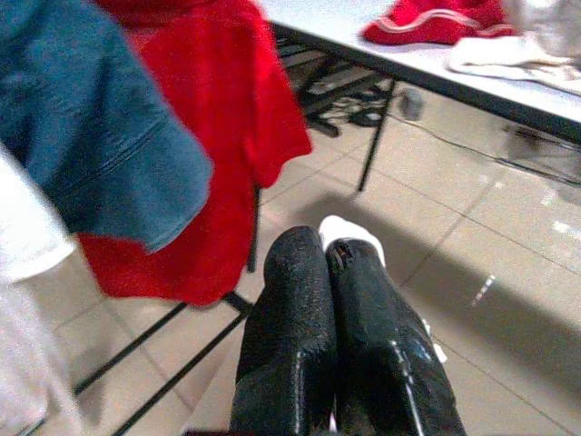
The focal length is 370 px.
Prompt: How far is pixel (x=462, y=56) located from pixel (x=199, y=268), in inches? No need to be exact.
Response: 24 inches

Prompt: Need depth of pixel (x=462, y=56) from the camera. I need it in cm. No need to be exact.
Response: 47 centimetres

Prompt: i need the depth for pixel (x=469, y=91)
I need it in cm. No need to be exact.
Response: 43 centimetres

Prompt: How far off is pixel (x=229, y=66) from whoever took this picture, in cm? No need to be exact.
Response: 50 centimetres

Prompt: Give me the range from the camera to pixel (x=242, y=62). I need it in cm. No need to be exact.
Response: 51 centimetres

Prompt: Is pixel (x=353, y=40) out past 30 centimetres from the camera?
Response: Yes

